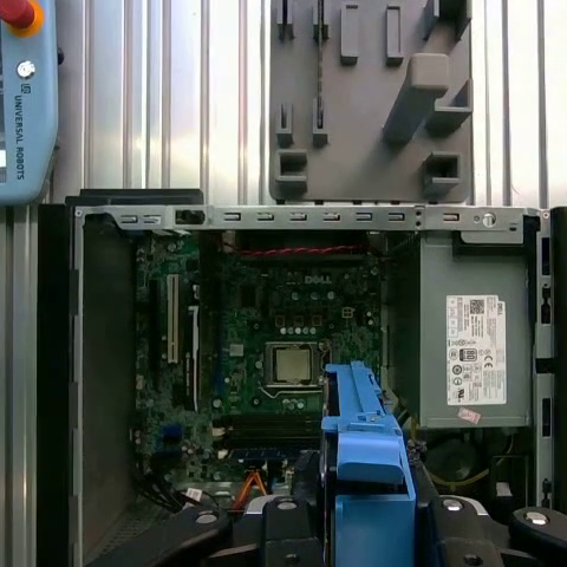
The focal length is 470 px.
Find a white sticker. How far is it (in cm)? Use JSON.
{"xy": [474, 343], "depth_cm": 33.0}
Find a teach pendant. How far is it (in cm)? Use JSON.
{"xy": [1, 106], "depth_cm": 43.9}
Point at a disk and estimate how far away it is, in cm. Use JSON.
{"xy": [362, 443], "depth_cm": 13.3}
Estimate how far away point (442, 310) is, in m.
0.330
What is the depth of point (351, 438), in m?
0.136
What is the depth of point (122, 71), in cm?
48.0
